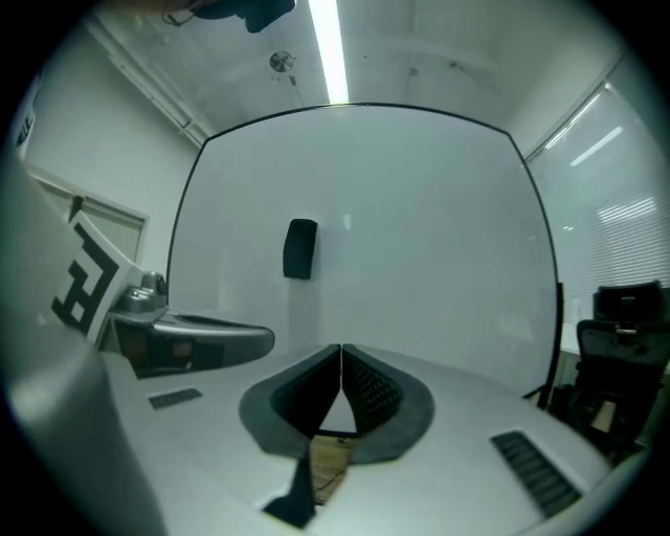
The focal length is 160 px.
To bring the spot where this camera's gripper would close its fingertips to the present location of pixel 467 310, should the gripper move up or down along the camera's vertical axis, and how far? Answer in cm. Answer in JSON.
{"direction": "down", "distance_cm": 3.2}

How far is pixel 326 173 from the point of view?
1.056 ft

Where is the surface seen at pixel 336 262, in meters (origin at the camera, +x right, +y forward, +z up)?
(-0.003, 0.292, 0.009)

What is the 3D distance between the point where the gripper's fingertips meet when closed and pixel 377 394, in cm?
5.0

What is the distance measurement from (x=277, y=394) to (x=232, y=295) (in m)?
0.331

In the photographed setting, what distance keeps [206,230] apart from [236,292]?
0.196m

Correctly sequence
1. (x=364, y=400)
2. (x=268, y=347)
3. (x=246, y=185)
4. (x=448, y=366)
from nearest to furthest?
(x=364, y=400) < (x=268, y=347) < (x=448, y=366) < (x=246, y=185)

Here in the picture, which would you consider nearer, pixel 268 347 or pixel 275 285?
pixel 268 347

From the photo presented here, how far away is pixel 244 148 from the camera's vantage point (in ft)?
1.199

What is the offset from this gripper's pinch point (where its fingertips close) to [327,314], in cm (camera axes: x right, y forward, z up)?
(-1.3, 17.4, -3.4)

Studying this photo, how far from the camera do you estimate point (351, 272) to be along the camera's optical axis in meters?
0.287

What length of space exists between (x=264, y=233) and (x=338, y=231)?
0.525 feet

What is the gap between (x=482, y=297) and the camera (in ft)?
0.825

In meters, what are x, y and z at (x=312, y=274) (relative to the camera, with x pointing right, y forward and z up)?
(-0.048, 0.293, -0.015)

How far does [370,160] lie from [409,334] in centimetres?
37.4

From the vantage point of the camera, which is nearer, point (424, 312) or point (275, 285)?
point (424, 312)

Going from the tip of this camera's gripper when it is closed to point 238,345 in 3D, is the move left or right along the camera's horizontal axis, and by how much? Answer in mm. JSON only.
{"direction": "left", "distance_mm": 61}

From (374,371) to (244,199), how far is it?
0.423m

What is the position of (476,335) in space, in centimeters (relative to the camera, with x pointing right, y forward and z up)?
(27.9, 24.2, -13.8)

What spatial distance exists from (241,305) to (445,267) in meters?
0.422

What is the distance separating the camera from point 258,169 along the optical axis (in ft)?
1.132

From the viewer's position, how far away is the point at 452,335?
0.249 metres

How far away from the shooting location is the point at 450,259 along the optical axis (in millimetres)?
270

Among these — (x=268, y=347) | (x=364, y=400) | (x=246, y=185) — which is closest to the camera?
(x=364, y=400)

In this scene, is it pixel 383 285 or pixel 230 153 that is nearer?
pixel 383 285

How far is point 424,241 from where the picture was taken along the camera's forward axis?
0.921ft

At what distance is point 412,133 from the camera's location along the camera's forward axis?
0.320 metres
